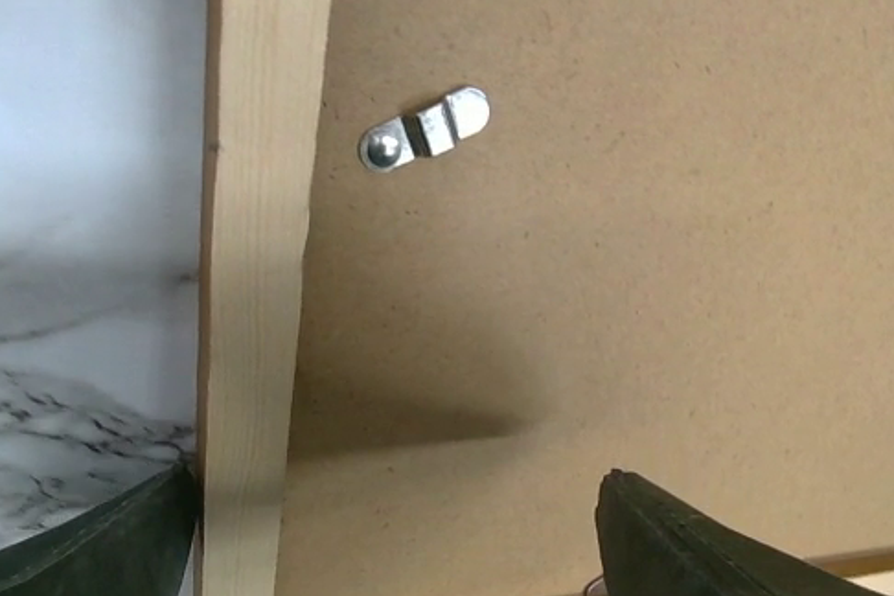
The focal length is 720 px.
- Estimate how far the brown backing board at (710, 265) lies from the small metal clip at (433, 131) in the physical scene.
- 3 inches
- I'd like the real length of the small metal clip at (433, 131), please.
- 1 inch
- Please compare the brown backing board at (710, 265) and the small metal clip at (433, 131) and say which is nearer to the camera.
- the small metal clip
